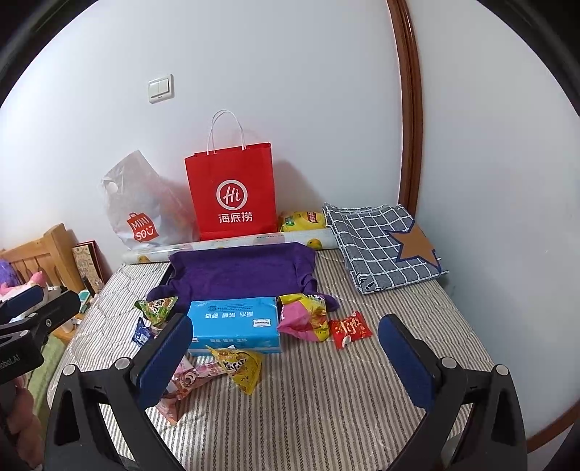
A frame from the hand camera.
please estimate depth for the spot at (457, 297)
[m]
0.484
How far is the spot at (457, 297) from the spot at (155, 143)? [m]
1.028
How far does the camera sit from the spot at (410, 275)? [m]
0.445
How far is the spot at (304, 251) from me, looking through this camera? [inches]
21.4
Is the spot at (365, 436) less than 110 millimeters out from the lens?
no
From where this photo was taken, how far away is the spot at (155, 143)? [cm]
57.1
